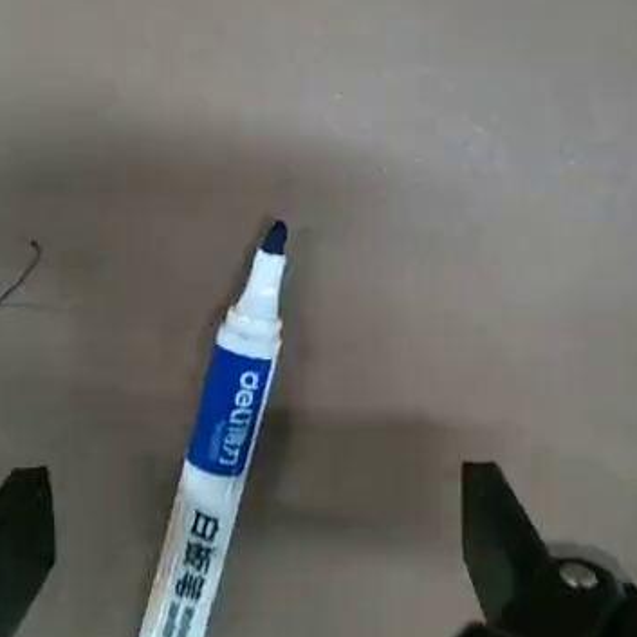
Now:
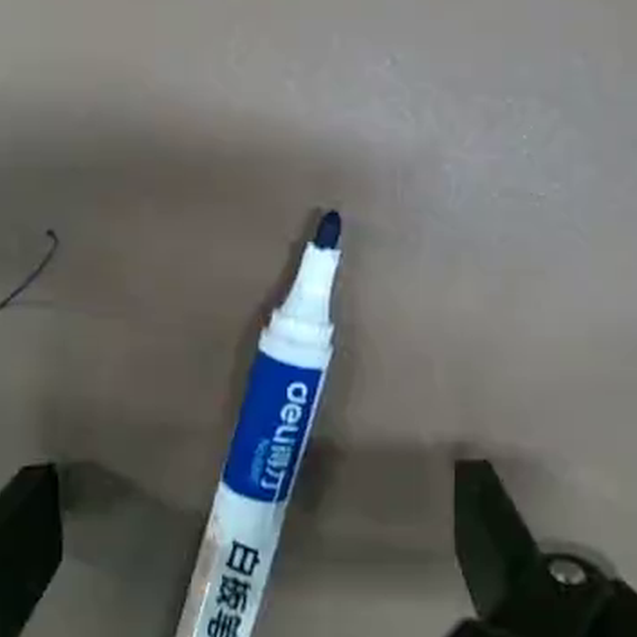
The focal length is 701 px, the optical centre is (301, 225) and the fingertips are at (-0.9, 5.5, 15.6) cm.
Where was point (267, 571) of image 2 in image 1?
[229, 536]
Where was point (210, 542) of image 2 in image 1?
[178, 510]
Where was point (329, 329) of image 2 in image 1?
[277, 324]
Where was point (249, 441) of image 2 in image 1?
[209, 423]
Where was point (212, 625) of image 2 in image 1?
[179, 585]
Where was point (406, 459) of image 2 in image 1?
[361, 429]
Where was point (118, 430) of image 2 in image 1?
[95, 415]
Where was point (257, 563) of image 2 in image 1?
[217, 530]
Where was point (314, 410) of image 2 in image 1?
[266, 394]
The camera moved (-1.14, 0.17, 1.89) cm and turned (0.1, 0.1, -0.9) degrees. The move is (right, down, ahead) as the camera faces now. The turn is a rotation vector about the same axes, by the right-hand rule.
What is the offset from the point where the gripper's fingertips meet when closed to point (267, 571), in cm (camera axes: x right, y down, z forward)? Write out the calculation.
Match in image 1: (229, 536)
Lens distortion: small
Without the rotation = (229, 536) rotated by (-0.1, -0.1, 0.9) degrees = (223, 536)
Parallax in x = 223 - 267 = -44 px
Pixels from centre = 223 - 301 = -78 px
Depth = (focal length × move right - pixels from centre × move ahead) / parallax = (701 × (-1.14) - (-78) × 1.89) / (-44) = (-799.14 - (-147.42)) / (-44) = -651.72 / (-44) = 14.8 cm
Right of the camera = (x - centre x) × depth / focal length = (267 - 301) × 14.8 / 701 = -0.7 cm
Down from the camera = (y - centre y) × depth / focal length = (571 - 225) × 14.8 / 701 = 7.3 cm
From the fingertips = (right, down, depth) - fingertips = (-0.7, 7.3, 14.8) - (-0.9, 5.5, 15.6) = (0.2, 1.8, -0.8) cm
If I closed now, would that point be between the fingertips? no
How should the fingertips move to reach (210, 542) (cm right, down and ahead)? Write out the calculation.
Match in image 1: (178, 510)
Lens distortion: small
Without the rotation = (178, 510) rotated by (-0.1, -0.1, 0.9) degrees = (172, 510)
Parallax in x = 172 - 210 = -38 px
Pixels from centre = 172 - 301 = -129 px
Depth = (focal length × move right - pixels from centre × move ahead) / parallax = (701 × (-1.14) - (-129) × 1.89) / (-38) = (-799.14 - (-243.81)) / (-38) = -555.33 / (-38) = 14.6 cm
Right of the camera = (x - centre x) × depth / focal length = (210 - 301) × 14.6 / 701 = -1.9 cm
Down from the camera = (y - centre y) × depth / focal length = (542 - 225) × 14.6 / 701 = 6.6 cm
From the fingertips = (right, down, depth) - fingertips = (-1.9, 6.6, 14.6) - (-0.9, 5.5, 15.6) = (-1.0, 1.1, -1.0) cm
If I closed now, would that point be between the fingertips? maybe
